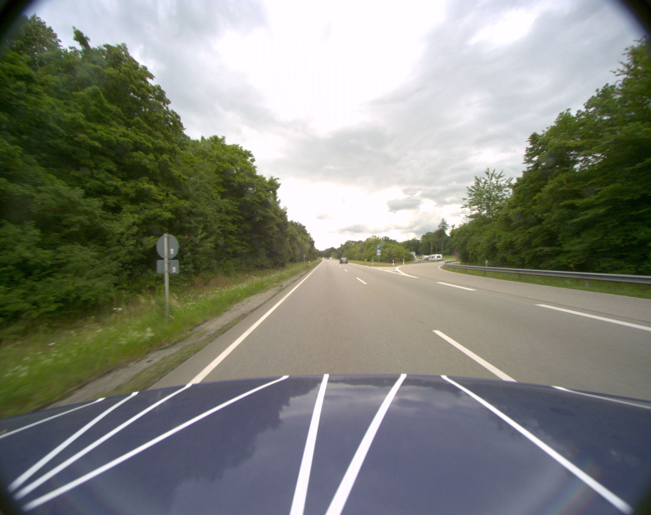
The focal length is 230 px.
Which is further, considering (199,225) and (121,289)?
(199,225)

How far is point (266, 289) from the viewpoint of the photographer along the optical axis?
12.4m

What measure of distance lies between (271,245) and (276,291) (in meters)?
16.1

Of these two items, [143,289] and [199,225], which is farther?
[199,225]

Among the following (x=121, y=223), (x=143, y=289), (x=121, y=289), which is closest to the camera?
(x=121, y=289)

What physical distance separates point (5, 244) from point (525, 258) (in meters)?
26.4

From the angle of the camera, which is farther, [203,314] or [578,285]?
[578,285]

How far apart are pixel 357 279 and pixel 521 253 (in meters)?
13.7

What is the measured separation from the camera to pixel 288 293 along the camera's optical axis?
10.9m

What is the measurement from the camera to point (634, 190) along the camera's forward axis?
33.7ft

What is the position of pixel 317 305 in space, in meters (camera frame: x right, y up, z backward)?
(-0.31, -1.58, -7.90)

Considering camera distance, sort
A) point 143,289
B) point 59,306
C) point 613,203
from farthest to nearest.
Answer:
point 613,203 > point 143,289 > point 59,306

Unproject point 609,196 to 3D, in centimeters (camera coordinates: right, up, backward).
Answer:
(1335, 300, -1081)

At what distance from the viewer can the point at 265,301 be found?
916 centimetres

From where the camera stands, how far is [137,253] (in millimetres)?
9873

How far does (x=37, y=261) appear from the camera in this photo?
6116 mm

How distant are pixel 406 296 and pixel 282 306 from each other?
4.90 metres

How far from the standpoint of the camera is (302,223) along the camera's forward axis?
218 ft

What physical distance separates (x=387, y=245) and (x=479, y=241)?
5292 centimetres

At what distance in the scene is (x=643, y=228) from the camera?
10.7 metres

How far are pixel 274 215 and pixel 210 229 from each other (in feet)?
28.0

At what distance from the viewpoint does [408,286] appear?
39.6 ft

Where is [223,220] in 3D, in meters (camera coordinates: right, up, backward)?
(-7.52, 2.91, -16.73)
